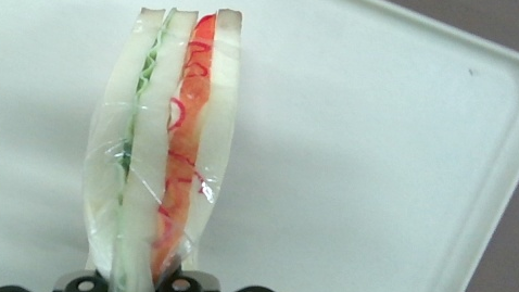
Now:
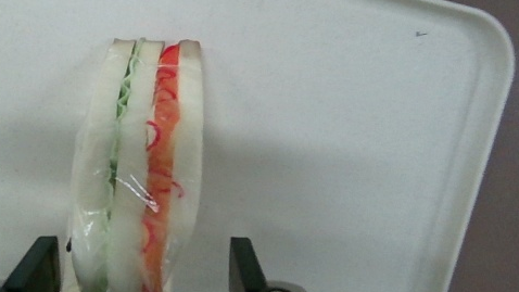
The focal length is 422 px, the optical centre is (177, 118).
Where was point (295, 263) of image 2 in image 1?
[333, 257]
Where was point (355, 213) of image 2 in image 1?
[391, 220]
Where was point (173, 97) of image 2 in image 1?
moved
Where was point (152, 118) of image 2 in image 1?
moved
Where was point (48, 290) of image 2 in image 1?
on the gripper
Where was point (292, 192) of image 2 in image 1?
[340, 196]
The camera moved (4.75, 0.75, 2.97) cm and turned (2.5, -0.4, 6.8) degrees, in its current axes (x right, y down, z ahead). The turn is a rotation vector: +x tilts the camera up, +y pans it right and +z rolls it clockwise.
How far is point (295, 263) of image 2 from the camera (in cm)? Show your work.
Match in image 1: (333, 257)
Lens distortion: small
With the camera's turn undone = (333, 257) rotated by (-2.5, 0.4, -6.8) degrees = (355, 258)
Parallax in x = 355 - 295 = 60 px
Pixels from centre = 355 - 177 = 178 px
Depth = (focal length * move right - pixels from centre * move ahead) / parallax = (422 * 4.75 - 178 * 2.97) / 60 = (2004.5 - 528.66) / 60 = 1475.84 / 60 = 24.6 cm
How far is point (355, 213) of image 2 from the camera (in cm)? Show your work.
Match in image 1: (391, 220)
Lens distortion: small
With the camera's turn undone = (391, 220) rotated by (-2.5, 0.4, -6.8) degrees = (409, 213)
Parallax in x = 409 - 355 = 54 px
Pixels from centre = 409 - 177 = 232 px
Depth = (focal length * move right - pixels from centre * move ahead) / parallax = (422 * 4.75 - 232 * 2.97) / 54 = (2004.5 - 689.04) / 54 = 1315.46 / 54 = 24.4 cm
